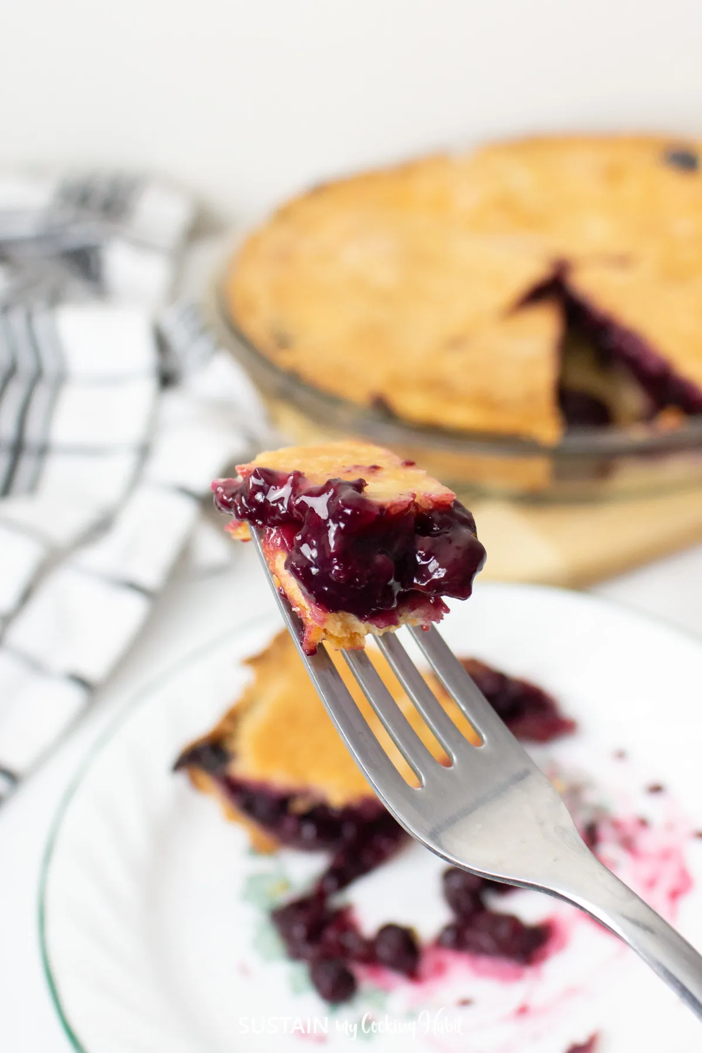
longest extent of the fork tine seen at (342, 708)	4.5 centimeters
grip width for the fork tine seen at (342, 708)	0.4 centimeters
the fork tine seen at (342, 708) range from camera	21.5 centimeters
